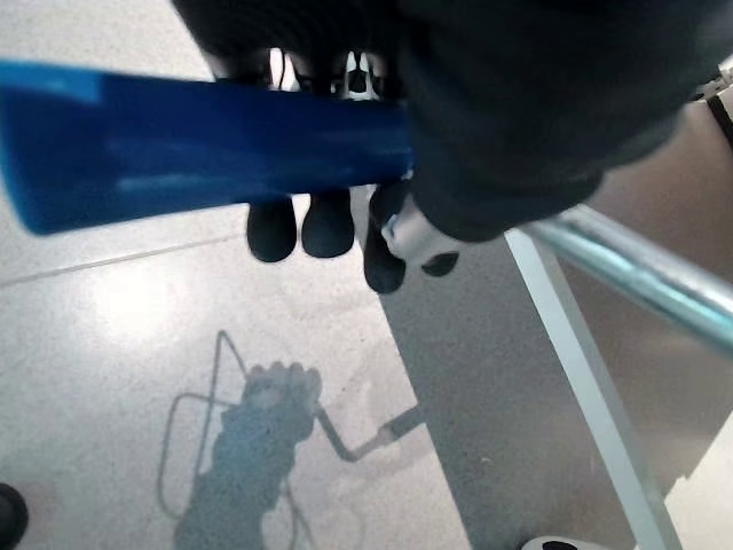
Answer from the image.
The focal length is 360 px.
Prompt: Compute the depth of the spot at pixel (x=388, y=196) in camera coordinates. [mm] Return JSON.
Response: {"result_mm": 121}

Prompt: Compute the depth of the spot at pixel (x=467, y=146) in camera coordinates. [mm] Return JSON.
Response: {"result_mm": 62}

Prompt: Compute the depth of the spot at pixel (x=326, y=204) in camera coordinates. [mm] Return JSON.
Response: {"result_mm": 133}

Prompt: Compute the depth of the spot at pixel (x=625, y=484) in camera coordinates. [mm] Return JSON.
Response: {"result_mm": 364}

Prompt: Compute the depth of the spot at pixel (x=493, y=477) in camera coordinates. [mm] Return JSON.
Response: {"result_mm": 503}

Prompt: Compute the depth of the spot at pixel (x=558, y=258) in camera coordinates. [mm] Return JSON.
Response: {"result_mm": 412}

